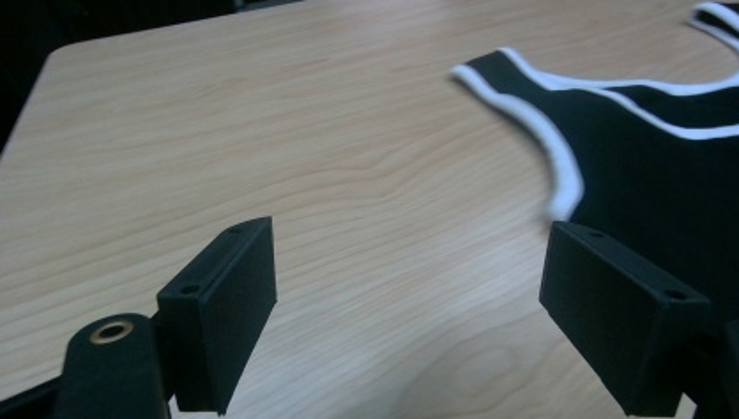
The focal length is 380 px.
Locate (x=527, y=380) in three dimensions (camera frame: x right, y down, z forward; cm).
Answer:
(5.1, 5.5, 12.1)

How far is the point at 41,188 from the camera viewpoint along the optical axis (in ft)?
0.712

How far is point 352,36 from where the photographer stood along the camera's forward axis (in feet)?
1.210

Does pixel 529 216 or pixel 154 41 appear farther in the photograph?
pixel 154 41

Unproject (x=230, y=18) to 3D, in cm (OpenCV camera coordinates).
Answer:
(-16.2, -22.3, 44.5)

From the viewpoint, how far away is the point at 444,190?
0.633 ft

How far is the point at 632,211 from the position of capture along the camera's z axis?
171 millimetres

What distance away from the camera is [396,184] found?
0.198 metres

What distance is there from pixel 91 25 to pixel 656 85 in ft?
4.230

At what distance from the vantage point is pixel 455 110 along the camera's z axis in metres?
0.251

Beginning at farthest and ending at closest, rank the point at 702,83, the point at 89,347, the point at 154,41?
the point at 154,41
the point at 702,83
the point at 89,347

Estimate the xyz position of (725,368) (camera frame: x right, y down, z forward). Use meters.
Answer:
(0.053, 0.023, 0.056)

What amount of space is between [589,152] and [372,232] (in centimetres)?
12.5

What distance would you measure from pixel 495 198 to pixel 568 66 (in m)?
0.173

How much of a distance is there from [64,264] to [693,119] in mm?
339

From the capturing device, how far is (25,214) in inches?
7.88

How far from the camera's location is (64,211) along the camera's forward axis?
20.0 centimetres

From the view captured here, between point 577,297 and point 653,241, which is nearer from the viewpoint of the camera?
point 577,297

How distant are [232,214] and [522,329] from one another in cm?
14.0

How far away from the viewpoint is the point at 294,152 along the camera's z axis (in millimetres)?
227

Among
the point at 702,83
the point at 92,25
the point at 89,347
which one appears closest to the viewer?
the point at 89,347

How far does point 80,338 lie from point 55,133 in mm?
277
